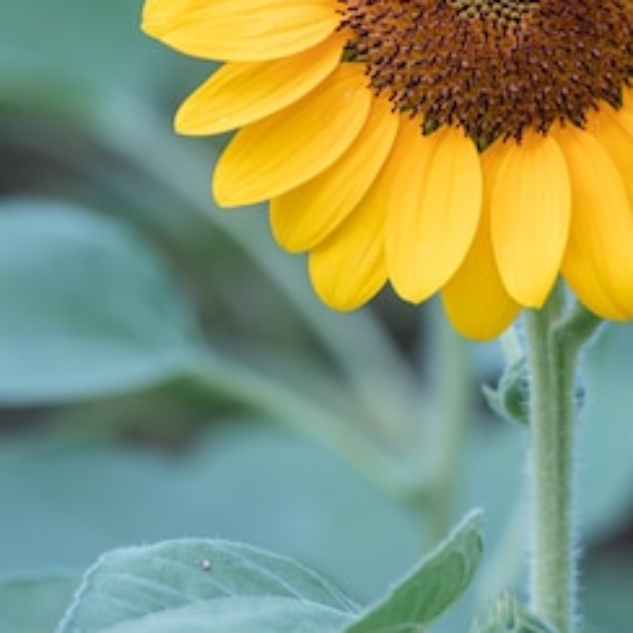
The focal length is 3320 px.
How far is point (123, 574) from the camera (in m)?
0.532
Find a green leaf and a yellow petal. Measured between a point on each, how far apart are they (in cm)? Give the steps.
Green leaf: pixel (224, 631), depth: about 52.3 cm
Yellow petal: pixel (242, 9), depth: about 59.0 cm
Offset across the image: about 9.9 cm
Depth offset = 59.0 - 52.3 = 6.7 cm
Straight-line distance = sqrt(offset across the image^2 + depth offset^2) = sqrt(9.9^2 + 6.7^2) = 12.0 cm
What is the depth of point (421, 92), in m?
0.595
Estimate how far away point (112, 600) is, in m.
0.528
